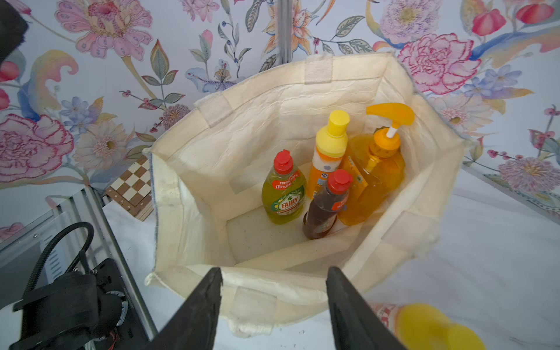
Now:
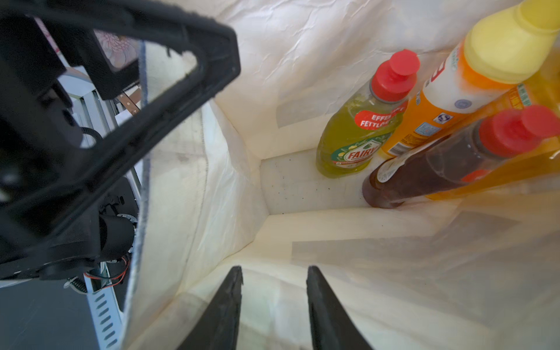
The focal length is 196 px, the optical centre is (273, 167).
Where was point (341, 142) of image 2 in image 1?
[272, 198]
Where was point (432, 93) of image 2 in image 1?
[315, 163]
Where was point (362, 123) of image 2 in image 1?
[276, 187]
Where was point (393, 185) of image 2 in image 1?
[310, 220]
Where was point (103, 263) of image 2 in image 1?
[90, 343]
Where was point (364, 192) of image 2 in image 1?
[303, 230]
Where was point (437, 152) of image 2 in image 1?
[318, 196]
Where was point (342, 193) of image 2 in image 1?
[289, 234]
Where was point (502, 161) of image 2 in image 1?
[341, 196]
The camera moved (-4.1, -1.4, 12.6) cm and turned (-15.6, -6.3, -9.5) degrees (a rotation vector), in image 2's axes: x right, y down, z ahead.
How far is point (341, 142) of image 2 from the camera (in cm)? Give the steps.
Match in image 1: (272, 198)
Lens distortion: small
Without the rotation = (272, 198) rotated by (15.6, 6.3, 9.5) degrees = (293, 146)
Disparity in x = 293 − 341 = -48 px
Pixels from centre = 293 − 273 = 20 px
Depth = (focal length × move right − pixels from centre × move ahead) / disparity = (196 × (-4.1) − 20 × 12.6) / (-48) = (-803.6 − 252) / (-48) = -1055.6 / (-48) = 22.0 cm
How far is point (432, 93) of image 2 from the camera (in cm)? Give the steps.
Match in image 1: (315, 163)
Lens distortion: small
Without the rotation = (315, 163) rotated by (15.6, 6.3, 9.5) degrees = (345, 117)
Disparity in x = 345 − 432 = -87 px
Pixels from centre = 345 − 273 = 72 px
Depth = (focal length × move right − pixels from centre × move ahead) / disparity = (196 × (-4.1) − 72 × 12.6) / (-87) = (-803.6 − 907.2) / (-87) = -1710.8 / (-87) = 19.7 cm
